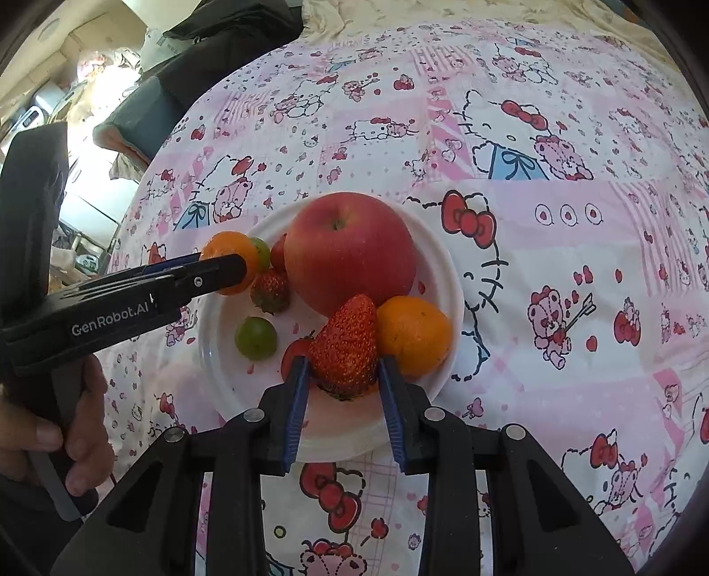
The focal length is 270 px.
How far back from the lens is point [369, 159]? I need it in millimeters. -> From the viewpoint of this photo, point [369, 159] is 225 millimeters away.
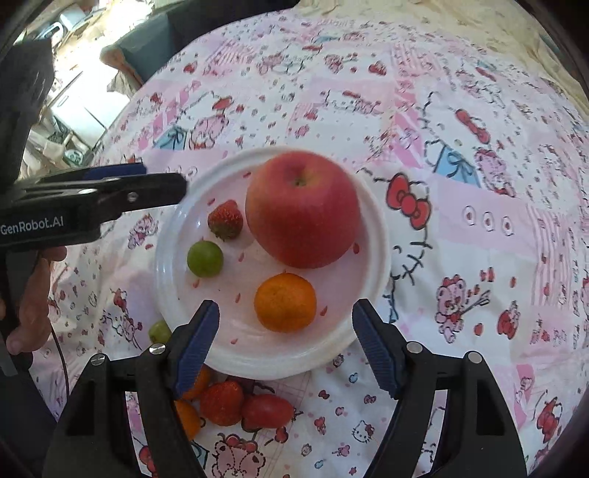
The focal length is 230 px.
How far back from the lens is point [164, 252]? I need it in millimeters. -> From the viewpoint of this photo, point [164, 252] is 190 millimeters away.
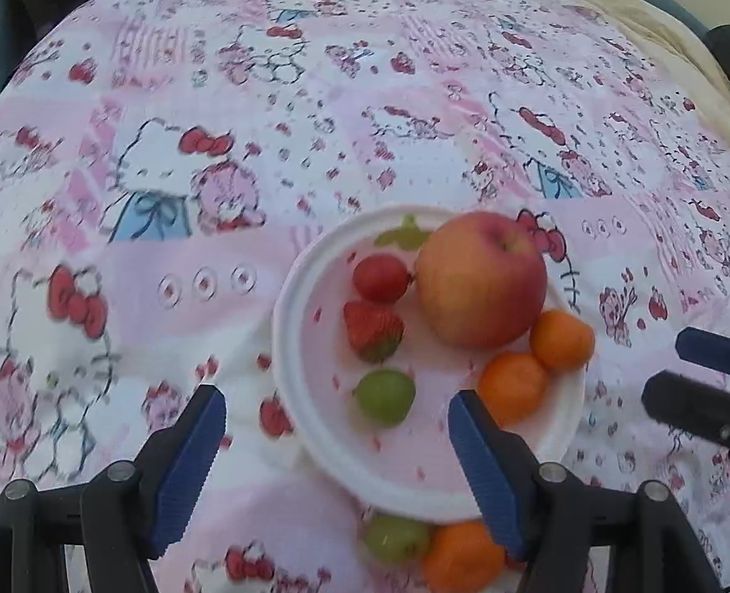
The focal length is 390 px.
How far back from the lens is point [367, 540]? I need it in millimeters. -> From the viewpoint of this photo, point [367, 540] is 167 millimeters away.
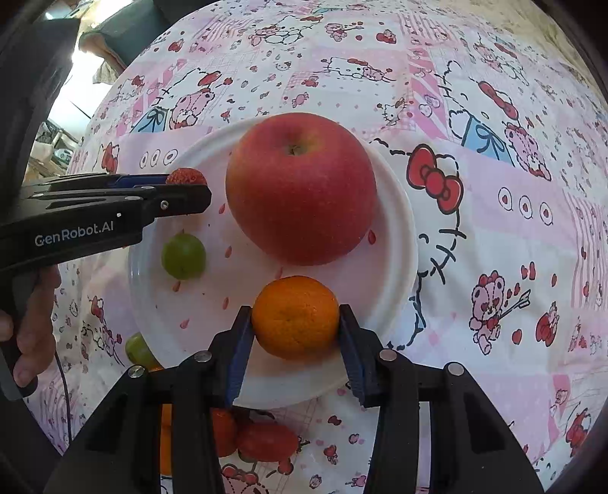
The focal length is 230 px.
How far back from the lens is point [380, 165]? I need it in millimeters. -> From the viewpoint of this photo, point [380, 165] is 129 millimeters away.
